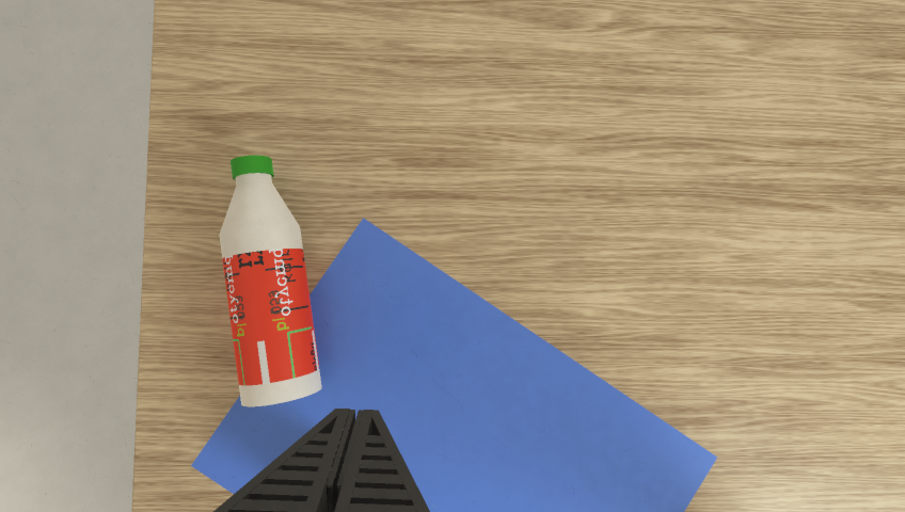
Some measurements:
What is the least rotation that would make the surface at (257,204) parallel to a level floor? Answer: 30 degrees
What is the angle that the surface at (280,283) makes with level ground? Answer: 34 degrees
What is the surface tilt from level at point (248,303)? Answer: 14 degrees
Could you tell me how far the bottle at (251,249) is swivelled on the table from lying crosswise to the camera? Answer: 82 degrees
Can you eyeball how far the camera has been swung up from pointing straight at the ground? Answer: 4 degrees
